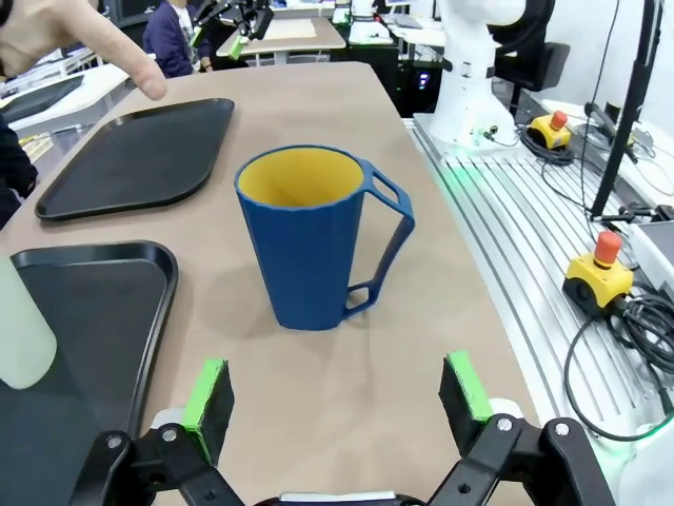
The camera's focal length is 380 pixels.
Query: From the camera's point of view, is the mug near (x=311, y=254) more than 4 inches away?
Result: yes
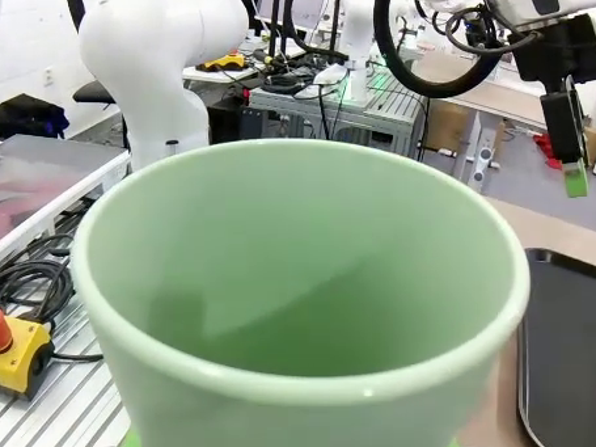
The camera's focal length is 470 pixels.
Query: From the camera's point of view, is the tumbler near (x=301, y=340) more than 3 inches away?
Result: yes
